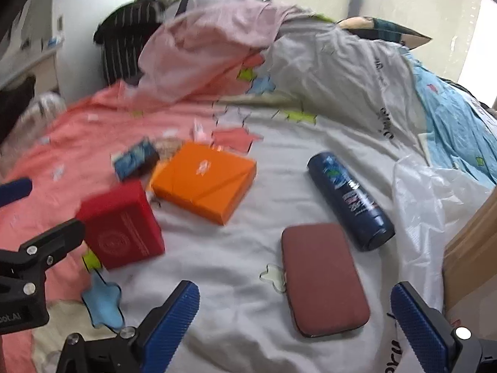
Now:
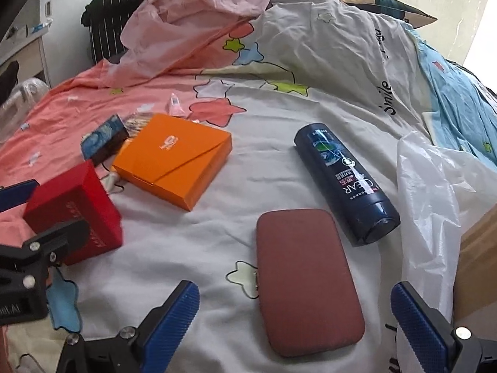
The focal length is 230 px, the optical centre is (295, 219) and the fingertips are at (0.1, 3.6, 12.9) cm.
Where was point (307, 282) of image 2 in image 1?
[323, 280]
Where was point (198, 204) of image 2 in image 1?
[230, 220]
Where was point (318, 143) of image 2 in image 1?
[327, 170]
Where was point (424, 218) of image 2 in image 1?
[414, 227]
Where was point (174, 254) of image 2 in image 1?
[213, 260]
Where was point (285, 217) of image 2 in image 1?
[304, 230]
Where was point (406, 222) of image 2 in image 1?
[399, 231]
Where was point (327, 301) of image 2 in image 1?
[340, 294]
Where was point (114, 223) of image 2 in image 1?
[158, 235]
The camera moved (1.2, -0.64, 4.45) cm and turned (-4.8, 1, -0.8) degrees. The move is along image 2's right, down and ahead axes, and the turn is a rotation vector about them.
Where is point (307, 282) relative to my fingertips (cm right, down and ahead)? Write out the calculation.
Same point in image 1: (323, 280)
Lens distortion: small
Corrected for the turn = (323, 280) rotated by (4.8, -1, 0.8) degrees = (318, 260)
Disparity in y = 260 - 282 = -22 px
Pixels from centre = 260 - 219 = 41 px
Depth = (focal length · move down - pixels from centre · move ahead) / disparity = (230 · (-0.64) - 41 · 4.45) / (-22) = (-147.2 - 182.45) / (-22) = -329.65 / (-22) = 15.0 cm
Right of the camera ≈ 0.8 cm
Down from the camera ≈ 4.3 cm
Offset = (right, down, depth) - fingertips = (0.8, 4.3, 15.0) - (0.1, 3.6, 12.9) = (0.7, 0.7, 2.1) cm
Would closing now pinch that exact spot? no
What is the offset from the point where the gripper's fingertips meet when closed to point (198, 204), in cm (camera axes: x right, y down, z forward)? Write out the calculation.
Same point in image 1: (230, 220)
Lens distortion: too large to triangulate
Estimated depth ≈ 17.9 cm
Right of the camera ≈ -8.1 cm
Down from the camera ≈ -1.2 cm
Offset = (right, down, depth) - fingertips = (-8.1, -1.2, 17.9) - (0.1, 3.6, 12.9) = (-8.2, -4.8, 5.0) cm
Would closing now pinch that exact spot? no
